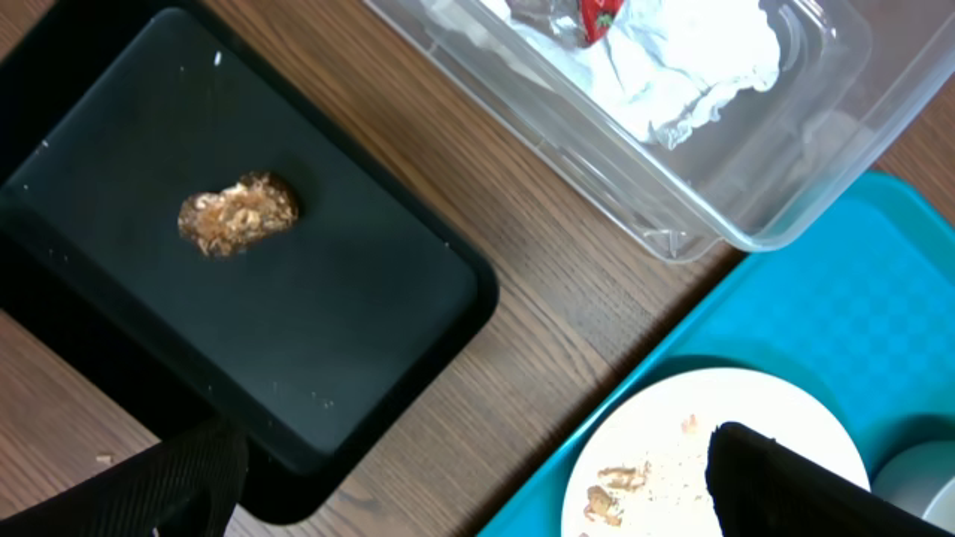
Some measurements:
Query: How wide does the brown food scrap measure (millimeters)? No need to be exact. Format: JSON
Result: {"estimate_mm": 34}
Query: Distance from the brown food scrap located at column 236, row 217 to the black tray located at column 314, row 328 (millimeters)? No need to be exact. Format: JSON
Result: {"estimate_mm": 79}
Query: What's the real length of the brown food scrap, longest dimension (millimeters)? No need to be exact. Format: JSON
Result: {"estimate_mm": 66}
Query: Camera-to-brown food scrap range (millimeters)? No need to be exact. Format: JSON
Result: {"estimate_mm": 272}
